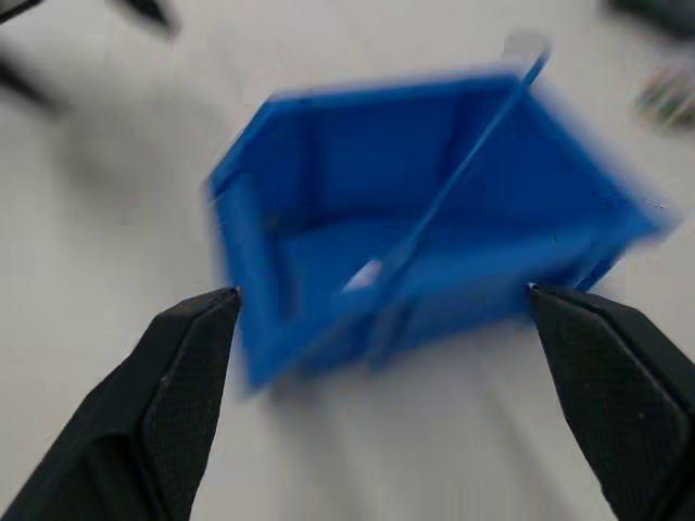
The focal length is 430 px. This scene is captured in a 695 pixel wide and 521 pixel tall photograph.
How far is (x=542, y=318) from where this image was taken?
96 millimetres

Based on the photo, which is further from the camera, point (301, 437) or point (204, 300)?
point (301, 437)

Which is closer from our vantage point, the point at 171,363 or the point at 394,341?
the point at 171,363

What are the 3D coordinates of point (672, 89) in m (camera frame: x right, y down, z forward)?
(0.276, -0.145, 0.354)

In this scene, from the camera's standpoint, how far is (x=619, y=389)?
69 mm

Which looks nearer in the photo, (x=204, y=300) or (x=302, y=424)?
(x=204, y=300)

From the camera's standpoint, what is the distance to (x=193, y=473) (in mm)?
72

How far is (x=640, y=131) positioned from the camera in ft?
1.11

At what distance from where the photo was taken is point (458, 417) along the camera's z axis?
0.19m

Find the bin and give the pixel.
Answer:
[261, 261]

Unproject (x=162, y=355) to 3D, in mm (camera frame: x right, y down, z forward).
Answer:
(-28, 14, 66)

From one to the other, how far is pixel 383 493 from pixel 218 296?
0.13m

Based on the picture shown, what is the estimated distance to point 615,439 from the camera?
7.1cm

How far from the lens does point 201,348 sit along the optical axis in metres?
0.08

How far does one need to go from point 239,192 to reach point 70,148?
171 millimetres

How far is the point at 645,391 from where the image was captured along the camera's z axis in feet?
0.21

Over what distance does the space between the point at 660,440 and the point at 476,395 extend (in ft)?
0.45

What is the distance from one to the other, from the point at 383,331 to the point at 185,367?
0.13 meters
